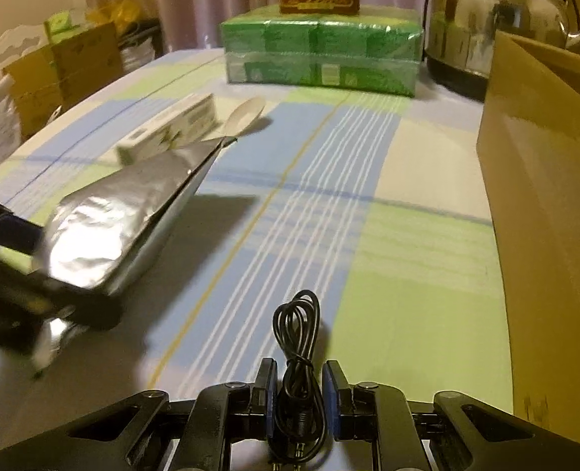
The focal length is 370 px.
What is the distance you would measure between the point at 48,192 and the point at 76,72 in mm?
972

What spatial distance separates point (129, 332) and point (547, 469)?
0.200 metres

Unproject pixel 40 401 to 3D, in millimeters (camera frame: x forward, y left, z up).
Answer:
(155, 136, -84)

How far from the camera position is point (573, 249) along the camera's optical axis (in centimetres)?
11.7

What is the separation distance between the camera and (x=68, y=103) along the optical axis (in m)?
1.010

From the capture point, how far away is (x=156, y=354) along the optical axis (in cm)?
18.0

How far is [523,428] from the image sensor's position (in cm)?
6.0

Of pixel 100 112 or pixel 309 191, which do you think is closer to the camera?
pixel 309 191

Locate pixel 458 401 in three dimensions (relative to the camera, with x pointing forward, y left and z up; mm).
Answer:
(77, -41, -39)

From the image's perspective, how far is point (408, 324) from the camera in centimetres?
19.0

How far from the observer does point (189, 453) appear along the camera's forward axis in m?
0.058

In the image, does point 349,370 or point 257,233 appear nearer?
point 349,370

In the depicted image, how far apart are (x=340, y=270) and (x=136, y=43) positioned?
1495 mm

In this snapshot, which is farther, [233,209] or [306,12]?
[306,12]

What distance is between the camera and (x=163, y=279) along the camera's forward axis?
22.3cm

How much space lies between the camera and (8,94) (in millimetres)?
859

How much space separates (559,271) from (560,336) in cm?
2.8

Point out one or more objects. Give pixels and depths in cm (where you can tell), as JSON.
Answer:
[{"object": "pouch", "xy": [119, 223], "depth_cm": 17.5}, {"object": "green shrink-wrapped pack", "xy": [320, 52], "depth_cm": 43.7}, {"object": "brown cardboard box", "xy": [575, 244], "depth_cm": 11.5}, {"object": "coiled black cable", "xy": [297, 328]}, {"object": "steel kettle", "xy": [495, 27]}]
